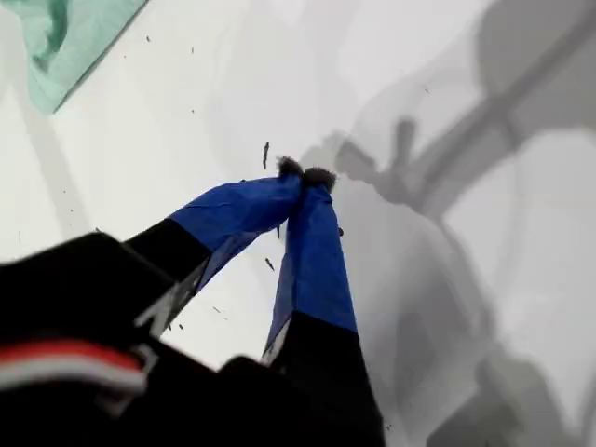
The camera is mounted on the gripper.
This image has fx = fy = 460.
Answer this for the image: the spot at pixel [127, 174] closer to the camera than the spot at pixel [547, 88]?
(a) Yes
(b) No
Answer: b
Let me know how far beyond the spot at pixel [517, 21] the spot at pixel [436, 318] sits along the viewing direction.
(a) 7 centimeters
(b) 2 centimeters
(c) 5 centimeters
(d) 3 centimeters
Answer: d
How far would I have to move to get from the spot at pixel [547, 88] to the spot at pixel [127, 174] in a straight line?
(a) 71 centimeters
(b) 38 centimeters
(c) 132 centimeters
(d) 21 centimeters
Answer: d
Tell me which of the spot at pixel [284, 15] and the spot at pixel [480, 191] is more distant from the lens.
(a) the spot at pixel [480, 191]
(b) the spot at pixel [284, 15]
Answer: b
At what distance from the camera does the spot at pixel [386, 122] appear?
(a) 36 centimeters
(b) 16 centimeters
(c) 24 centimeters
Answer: b
